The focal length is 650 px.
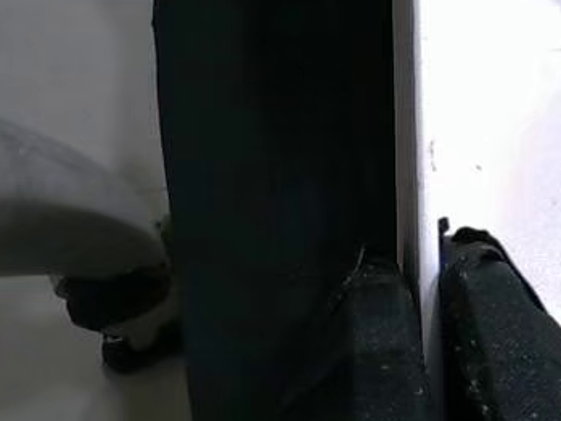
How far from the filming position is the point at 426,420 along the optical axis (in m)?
0.061

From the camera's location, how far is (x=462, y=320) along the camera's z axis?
72 millimetres

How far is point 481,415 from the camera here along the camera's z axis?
0.202 ft

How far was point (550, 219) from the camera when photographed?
144 mm

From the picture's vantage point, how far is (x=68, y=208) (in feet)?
1.399

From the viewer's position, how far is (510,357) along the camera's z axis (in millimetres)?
66

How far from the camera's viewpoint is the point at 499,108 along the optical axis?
0.156 meters

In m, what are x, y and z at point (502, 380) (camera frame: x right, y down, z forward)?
(0.023, 0.017, 0.063)

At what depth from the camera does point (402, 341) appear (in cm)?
7.0

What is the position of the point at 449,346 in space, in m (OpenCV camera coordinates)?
(0.020, 0.016, 0.073)

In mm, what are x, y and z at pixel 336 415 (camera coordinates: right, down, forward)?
(6, 20, 63)

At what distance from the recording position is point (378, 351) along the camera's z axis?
0.224 ft

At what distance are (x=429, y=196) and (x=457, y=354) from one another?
1.04 inches
